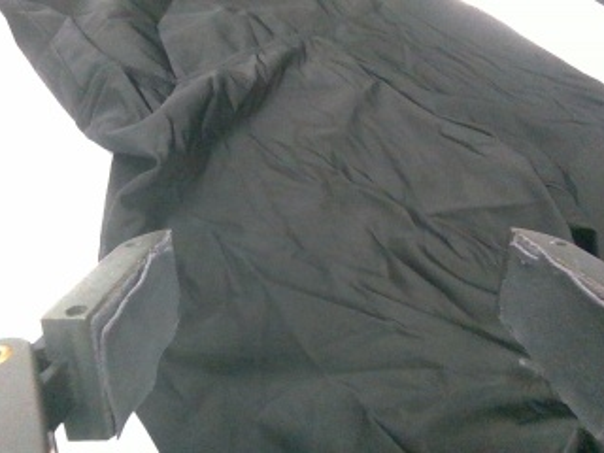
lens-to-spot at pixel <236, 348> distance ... 0.16m
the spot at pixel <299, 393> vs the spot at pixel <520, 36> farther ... The spot at pixel <520, 36>
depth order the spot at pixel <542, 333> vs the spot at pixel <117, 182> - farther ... The spot at pixel <117, 182>
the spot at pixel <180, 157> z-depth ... 0.20m
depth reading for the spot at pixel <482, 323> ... 0.19m
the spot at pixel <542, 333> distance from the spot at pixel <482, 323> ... 0.12m
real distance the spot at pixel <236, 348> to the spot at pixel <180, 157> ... 0.09m
